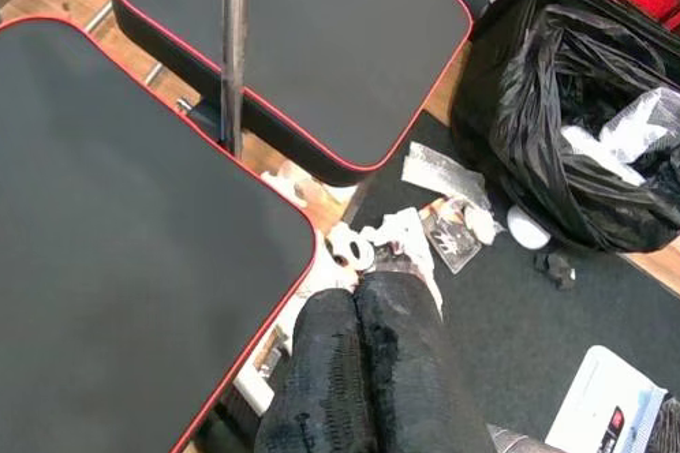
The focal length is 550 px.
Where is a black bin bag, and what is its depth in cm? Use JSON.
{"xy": [564, 56], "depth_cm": 100.5}
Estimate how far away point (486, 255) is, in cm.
102.9
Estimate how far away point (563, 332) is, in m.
1.02
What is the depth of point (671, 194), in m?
1.04
